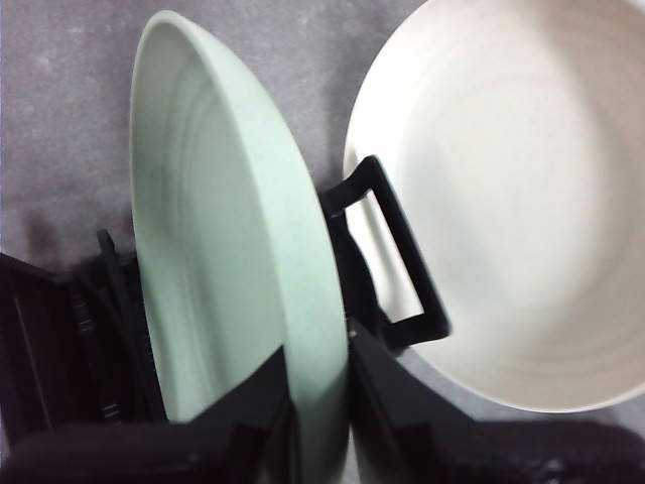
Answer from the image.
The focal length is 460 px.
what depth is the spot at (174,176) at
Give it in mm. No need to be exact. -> Estimated at 211 millimeters.
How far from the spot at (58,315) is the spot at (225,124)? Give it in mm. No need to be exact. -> My estimate is 163 millimeters.
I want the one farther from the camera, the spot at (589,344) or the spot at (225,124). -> The spot at (589,344) is deeper.
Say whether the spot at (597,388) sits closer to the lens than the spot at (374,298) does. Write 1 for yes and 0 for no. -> 1
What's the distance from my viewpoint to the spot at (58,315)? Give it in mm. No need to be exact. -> Depth: 246 millimeters.
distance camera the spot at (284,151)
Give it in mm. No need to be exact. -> The spot at (284,151) sits about 101 millimeters away.
